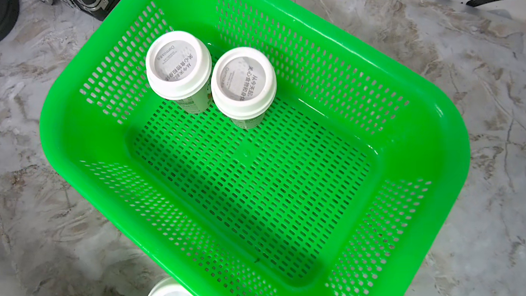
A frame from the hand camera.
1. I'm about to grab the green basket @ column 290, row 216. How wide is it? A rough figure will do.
37 cm
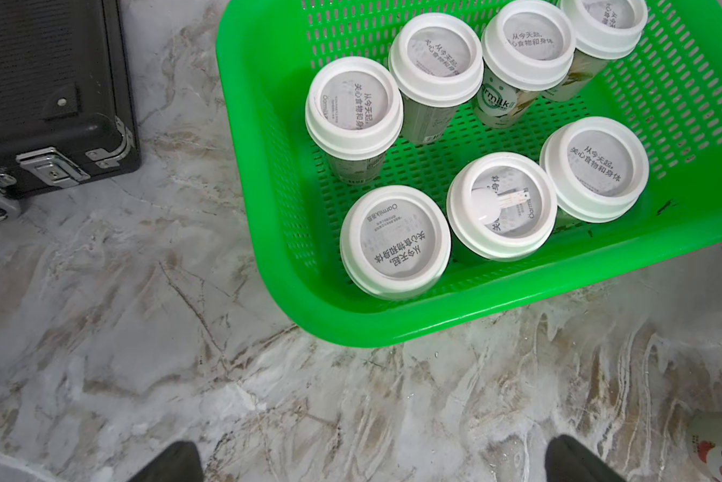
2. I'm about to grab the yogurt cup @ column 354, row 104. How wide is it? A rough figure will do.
7 cm
